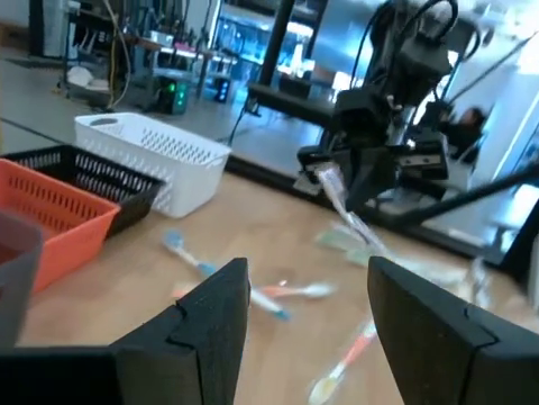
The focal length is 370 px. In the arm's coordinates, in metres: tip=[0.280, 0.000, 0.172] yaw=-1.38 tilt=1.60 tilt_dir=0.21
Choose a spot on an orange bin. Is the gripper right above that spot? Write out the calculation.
Orange bin: pixel (73, 215)
Spot straight below the gripper: below the picture
Error right in the picture ≈ -0.183 m
Error up in the picture ≈ 0.250 m
Picture right, in the arm's axes = (cos(yaw), sin(yaw)) = (cos(-1.38), sin(-1.38)) = (0.190, -0.982)
Picture up, in the arm's axes = (-sin(yaw), cos(yaw)) = (0.982, 0.190)
Move = error right * picture right + error up * picture up = -0.183 * (0.190, -0.982) + 0.250 * (0.982, 0.190) = (0.211, 0.227) m
Target = tip + move = (0.280, 0.000) + (0.211, 0.227) = (0.491, 0.227) m
Length of the move = sqrt(0.211^2 + 0.227^2) = 0.310 m
Lined up (within 0.02 m)? 0.310 >= 0.02, so no
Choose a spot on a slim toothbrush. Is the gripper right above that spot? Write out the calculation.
Slim toothbrush: pixel (173, 240)
Spot straight below the gripper: below the picture
Error right in the picture ≈ -0.086 m
Error up in the picture ≈ 0.303 m
Picture right, in the arm's axes = (cos(yaw), sin(yaw)) = (cos(-1.38), sin(-1.38)) = (0.190, -0.982)
Picture up, in the arm's axes = (-sin(yaw), cos(yaw)) = (0.982, 0.190)
Move = error right * picture right + error up * picture up = -0.086 * (0.190, -0.982) + 0.303 * (0.982, 0.190) = (0.281, 0.142) m
Target = tip + move = (0.280, 0.000) + (0.281, 0.142) = (0.561, 0.142) m
Length of the move = sqrt(0.281^2 + 0.142^2) = 0.315 m
Lined up (within 0.02 m)? 0.315 >= 0.02, so no
